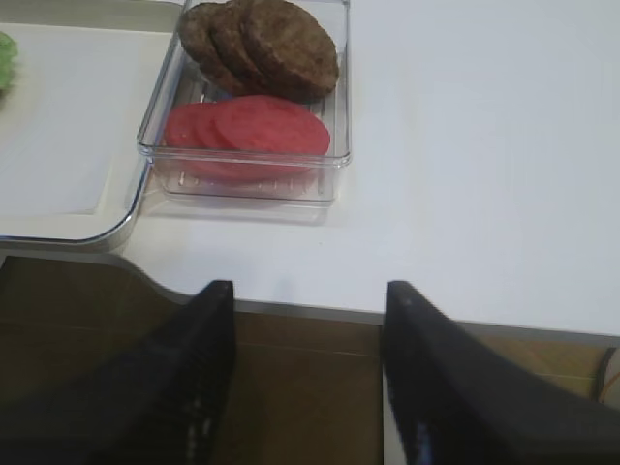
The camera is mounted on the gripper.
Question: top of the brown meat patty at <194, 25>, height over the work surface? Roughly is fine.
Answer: Approx. 57 millimetres.

